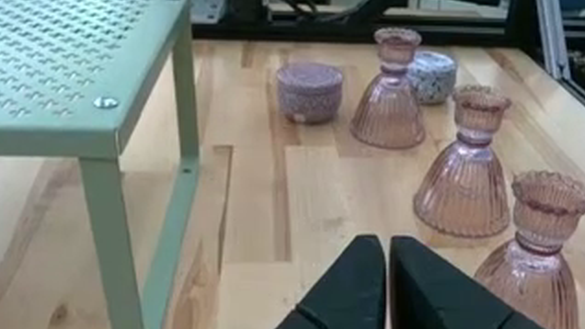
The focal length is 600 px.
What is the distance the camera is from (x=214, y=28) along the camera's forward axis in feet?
2.445

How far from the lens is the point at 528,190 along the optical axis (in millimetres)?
290

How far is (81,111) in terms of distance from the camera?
9.70 inches

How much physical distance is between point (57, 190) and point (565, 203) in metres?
0.340

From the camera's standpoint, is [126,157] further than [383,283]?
Yes

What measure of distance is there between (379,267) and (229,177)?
37.7 cm

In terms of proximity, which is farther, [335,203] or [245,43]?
[245,43]

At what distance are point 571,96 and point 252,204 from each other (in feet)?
1.336

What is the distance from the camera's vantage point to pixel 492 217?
1.318ft

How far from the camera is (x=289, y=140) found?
0.521 m

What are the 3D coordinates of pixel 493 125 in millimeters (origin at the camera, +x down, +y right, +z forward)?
(-26, 136, 391)

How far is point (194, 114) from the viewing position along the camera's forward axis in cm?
44.7

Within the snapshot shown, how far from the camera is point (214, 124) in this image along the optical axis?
21.38 inches

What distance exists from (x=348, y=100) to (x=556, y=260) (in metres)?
0.340

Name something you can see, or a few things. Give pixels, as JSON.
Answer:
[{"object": "glass holders", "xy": [466, 166]}]

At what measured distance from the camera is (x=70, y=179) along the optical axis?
1.488 feet

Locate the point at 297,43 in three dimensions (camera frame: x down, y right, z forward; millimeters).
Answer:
(-152, 7, 746)

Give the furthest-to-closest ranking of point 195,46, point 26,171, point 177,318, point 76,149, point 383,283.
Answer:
point 195,46 > point 26,171 > point 177,318 > point 76,149 > point 383,283
